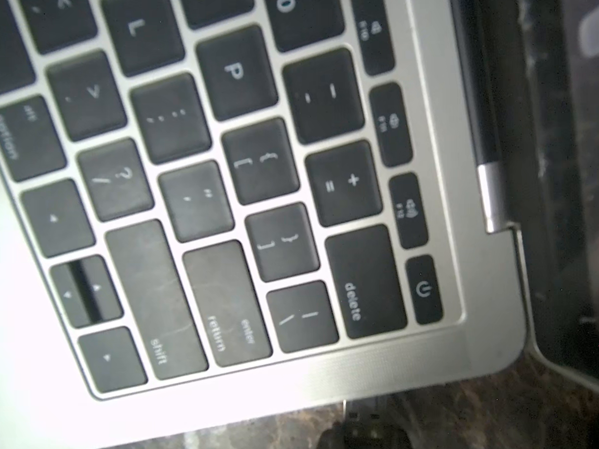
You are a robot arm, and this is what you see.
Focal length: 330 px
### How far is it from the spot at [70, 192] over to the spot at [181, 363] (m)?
Straight line: 0.050 m.

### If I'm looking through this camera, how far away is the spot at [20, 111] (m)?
I'd estimate 0.096 m.

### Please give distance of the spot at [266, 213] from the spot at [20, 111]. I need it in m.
Estimated: 0.063 m.

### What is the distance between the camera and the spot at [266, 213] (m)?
It's 0.086 m away.

